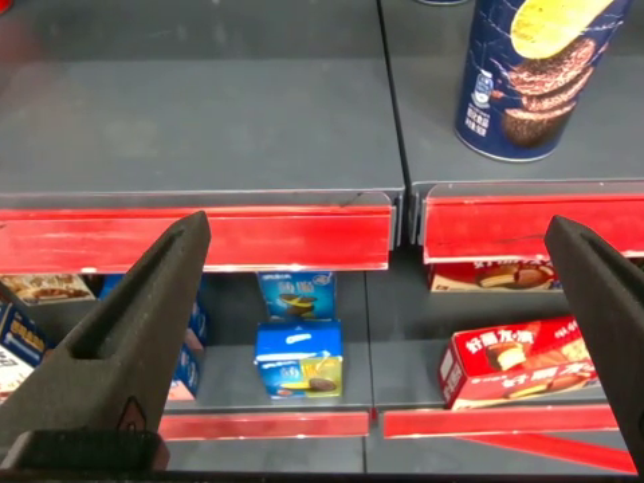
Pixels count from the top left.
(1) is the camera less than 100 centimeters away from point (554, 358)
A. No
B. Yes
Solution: B. Yes
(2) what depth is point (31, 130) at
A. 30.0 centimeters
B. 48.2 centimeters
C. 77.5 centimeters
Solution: A. 30.0 centimeters
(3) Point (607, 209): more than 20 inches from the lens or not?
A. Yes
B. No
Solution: B. No
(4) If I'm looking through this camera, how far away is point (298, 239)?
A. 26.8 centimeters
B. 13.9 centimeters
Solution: A. 26.8 centimeters
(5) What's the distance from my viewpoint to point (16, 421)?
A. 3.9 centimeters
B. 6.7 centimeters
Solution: B. 6.7 centimeters
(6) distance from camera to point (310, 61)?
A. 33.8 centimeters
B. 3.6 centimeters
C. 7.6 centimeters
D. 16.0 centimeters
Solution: A. 33.8 centimeters
